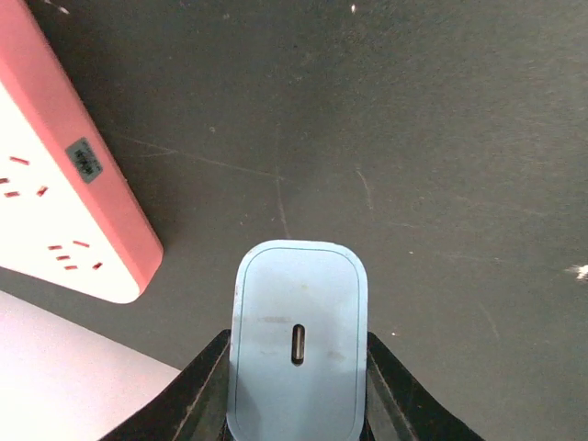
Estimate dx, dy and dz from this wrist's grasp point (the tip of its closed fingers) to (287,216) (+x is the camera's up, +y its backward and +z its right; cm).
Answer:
(3.6, -6.2, -0.4)

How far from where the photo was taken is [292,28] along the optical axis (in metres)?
0.108

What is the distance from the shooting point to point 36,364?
1.105 feet

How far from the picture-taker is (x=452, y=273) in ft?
0.503

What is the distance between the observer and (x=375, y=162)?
0.423 feet

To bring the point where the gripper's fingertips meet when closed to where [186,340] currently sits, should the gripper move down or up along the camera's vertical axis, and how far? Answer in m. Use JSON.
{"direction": "down", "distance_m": 0.053}

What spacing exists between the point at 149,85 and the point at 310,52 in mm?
64

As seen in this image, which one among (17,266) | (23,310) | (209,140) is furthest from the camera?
(23,310)

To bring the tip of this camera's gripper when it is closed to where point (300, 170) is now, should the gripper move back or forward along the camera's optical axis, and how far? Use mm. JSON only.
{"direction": "forward", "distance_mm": 44}

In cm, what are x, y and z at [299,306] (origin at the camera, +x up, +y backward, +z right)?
(-2.0, -8.7, 0.1)

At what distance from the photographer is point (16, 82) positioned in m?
0.118

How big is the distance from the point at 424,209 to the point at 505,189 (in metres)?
0.028

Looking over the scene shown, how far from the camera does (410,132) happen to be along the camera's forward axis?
11.9cm

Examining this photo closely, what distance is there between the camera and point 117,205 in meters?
0.159

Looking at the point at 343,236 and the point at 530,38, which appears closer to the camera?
the point at 530,38

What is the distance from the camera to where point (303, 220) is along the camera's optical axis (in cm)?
15.6

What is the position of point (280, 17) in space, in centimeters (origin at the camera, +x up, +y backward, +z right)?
(6.1, -10.7, -0.4)

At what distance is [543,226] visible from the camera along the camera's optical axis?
128 millimetres

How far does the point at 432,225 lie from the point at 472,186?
0.022 meters

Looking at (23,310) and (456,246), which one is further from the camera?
(23,310)

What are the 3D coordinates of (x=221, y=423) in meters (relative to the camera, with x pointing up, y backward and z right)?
(-0.046, -0.082, -0.017)

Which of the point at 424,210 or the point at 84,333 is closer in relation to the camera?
the point at 424,210

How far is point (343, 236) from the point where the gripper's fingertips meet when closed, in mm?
70

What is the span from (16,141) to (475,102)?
15.4 cm

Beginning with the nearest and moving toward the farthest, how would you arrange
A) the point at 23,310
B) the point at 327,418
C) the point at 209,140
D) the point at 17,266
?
the point at 327,418, the point at 209,140, the point at 17,266, the point at 23,310

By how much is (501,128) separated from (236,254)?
127 millimetres

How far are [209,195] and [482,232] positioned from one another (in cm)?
11.3
